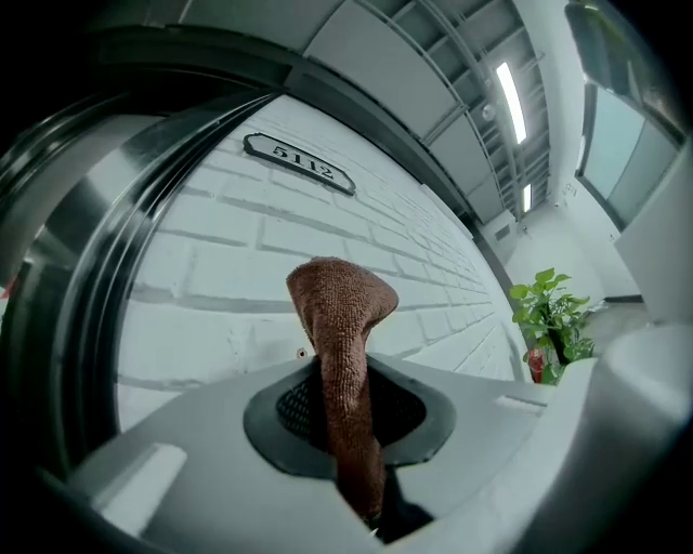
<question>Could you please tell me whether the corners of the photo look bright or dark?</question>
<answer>The corners of the photo look dark.</answer>
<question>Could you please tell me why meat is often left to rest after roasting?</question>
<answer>Resting lets the juices settle back through the meat, so less is lost when it is carved.</answer>
<question>Need depth of the number plate at (300, 163) from the camera. Measure in cm. A rough figure will do. Spell it out.</question>
<answer>twenty-nine centimetres</answer>
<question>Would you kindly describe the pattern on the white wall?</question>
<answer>The white wall has a brick pattern.</answer>
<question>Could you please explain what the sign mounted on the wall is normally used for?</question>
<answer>A sign like that is normally used to identify a room or address by its number.</answer>
